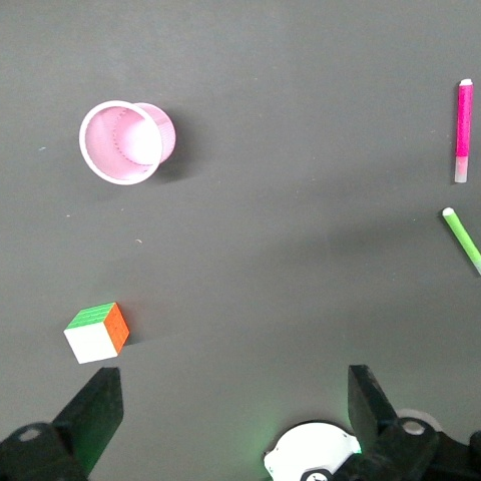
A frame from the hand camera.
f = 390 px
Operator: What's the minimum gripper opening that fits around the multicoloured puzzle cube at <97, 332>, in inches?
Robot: around 3 in
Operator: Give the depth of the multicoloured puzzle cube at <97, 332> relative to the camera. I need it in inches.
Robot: around 22 in
